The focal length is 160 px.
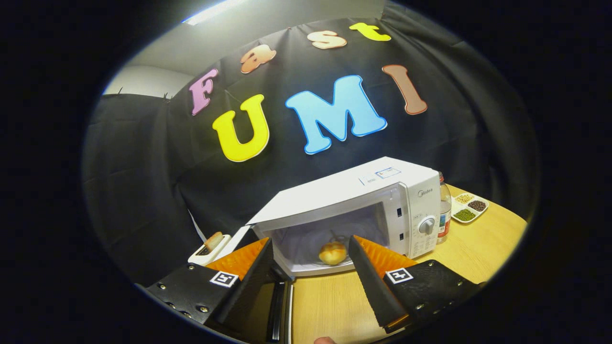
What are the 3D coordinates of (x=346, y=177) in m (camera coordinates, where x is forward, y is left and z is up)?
(0.393, -0.091, 0.002)

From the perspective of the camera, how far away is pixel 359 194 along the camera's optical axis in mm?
247

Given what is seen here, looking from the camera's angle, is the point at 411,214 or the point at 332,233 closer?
the point at 411,214

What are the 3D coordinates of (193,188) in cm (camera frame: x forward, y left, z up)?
(69.9, 65.6, -6.3)

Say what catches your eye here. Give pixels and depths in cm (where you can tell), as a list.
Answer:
- wooden table (325,306)
- bottle (444,210)
- white microwave (382,191): 23.7 cm
- round golden bun (333,252): 31.9 cm
- white toaster (209,248): 35.3 cm

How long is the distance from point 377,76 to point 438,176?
22.56 inches

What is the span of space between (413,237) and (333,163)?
0.441 m

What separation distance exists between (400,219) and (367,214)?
0.773 ft

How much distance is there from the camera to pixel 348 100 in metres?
0.536

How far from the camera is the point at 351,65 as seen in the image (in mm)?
491

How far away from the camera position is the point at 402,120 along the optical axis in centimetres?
51.6

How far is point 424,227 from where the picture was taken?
223mm

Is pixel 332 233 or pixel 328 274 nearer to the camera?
pixel 328 274

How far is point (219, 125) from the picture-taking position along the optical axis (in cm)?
64.4

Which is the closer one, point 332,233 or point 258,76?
point 332,233

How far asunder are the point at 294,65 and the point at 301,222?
73.7 cm

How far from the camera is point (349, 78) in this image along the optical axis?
50.8 cm

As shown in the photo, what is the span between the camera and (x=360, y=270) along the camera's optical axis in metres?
0.101
